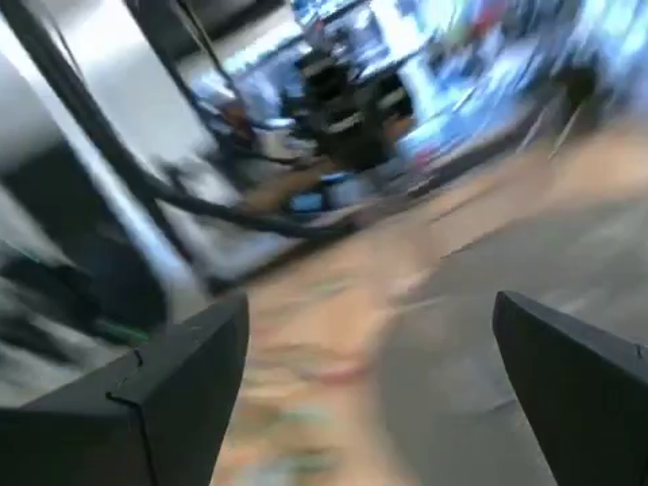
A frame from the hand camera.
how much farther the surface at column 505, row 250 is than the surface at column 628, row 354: 39.2 centimetres
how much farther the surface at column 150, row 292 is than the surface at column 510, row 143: 23.3 centimetres
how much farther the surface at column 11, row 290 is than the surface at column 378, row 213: 25.3 centimetres
